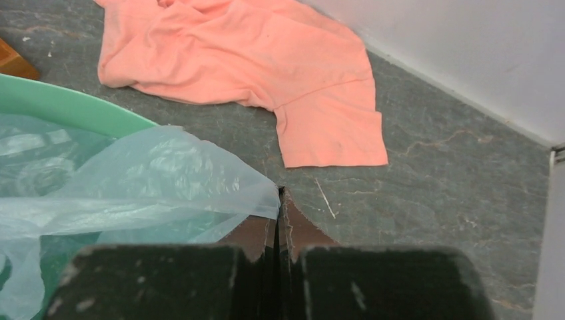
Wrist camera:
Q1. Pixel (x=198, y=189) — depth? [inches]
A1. About 6 inches

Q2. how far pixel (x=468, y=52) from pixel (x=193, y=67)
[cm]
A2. About 48 centimetres

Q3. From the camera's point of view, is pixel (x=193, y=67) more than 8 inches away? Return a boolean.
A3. True

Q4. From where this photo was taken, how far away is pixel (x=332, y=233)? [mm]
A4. About 435 millimetres

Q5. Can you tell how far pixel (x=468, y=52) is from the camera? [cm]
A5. About 51 centimetres

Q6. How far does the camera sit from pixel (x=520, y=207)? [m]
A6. About 0.50 metres

